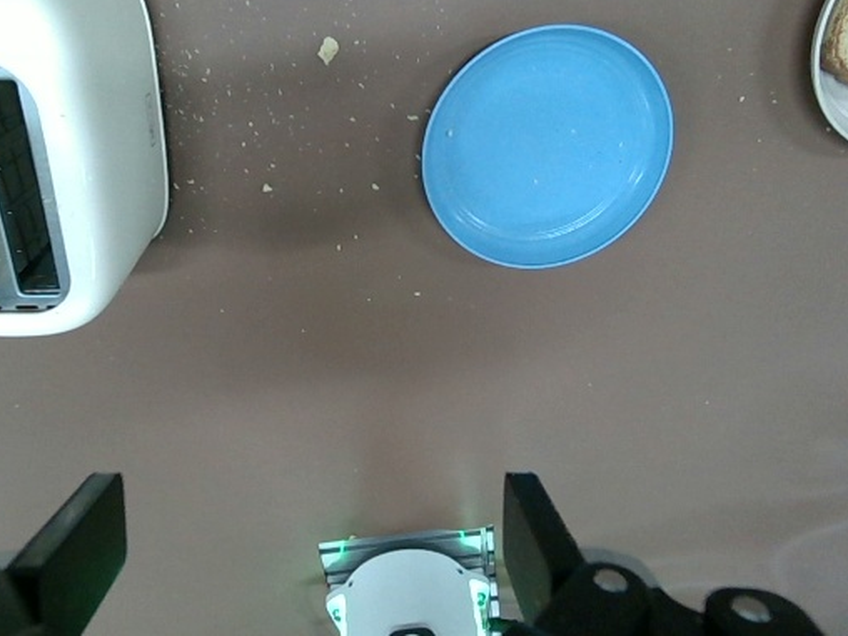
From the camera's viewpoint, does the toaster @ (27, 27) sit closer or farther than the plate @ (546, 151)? closer
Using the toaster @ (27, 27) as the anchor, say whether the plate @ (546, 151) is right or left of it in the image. right
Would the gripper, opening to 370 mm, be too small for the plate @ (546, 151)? no
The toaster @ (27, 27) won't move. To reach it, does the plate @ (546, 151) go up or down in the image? up
